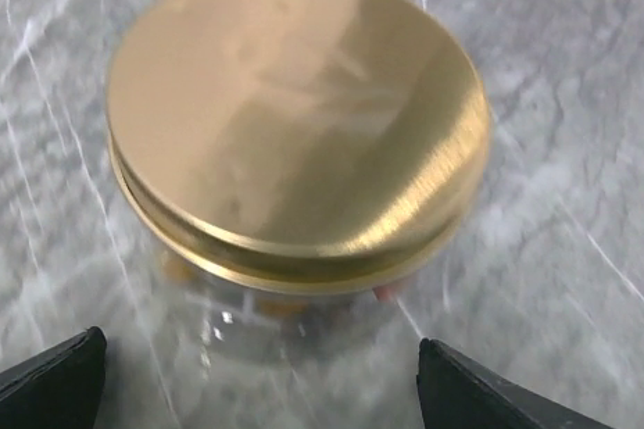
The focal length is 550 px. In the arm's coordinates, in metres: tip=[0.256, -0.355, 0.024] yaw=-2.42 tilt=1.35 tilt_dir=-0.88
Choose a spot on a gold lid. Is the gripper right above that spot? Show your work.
Gold lid: pixel (300, 120)
Going straight down, the gripper lands at: (259, 348)
Gap right in the picture ~ 0.003 m
Gap up in the picture ~ 0.028 m
Picture right, in the arm's axes = (cos(yaw), sin(yaw)) = (cos(-2.42), sin(-2.42)) = (-0.751, -0.661)
Picture up, in the arm's axes = (-sin(yaw), cos(yaw)) = (0.661, -0.751)
Move = gap right * picture right + gap up * picture up = 0.003 * (-0.751, -0.661) + 0.028 * (0.661, -0.751) = (0.016, -0.023) m
New position = tip + move = (0.256, -0.355) + (0.016, -0.023) = (0.272, -0.378) m
Length of the move = sqrt(0.016**2 + (-0.023)**2) = 0.028 m
Lined up (within 0.02 m)? 0.028 >= 0.02, so no
